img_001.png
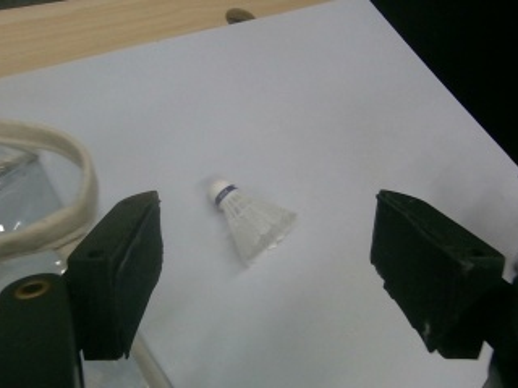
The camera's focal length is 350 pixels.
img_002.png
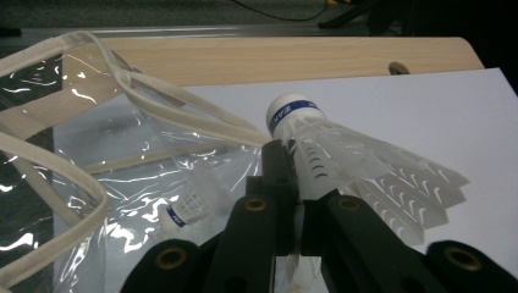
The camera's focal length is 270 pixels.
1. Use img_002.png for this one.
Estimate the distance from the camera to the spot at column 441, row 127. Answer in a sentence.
It's 45.0 cm away.
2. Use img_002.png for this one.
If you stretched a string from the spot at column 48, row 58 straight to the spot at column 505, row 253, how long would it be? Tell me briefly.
Straight line: 61.3 cm.
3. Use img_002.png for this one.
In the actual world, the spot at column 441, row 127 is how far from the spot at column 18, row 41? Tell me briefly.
Close to 136.9 cm.
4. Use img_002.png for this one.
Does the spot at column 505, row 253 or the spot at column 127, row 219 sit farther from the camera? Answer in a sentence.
It would be the spot at column 505, row 253.
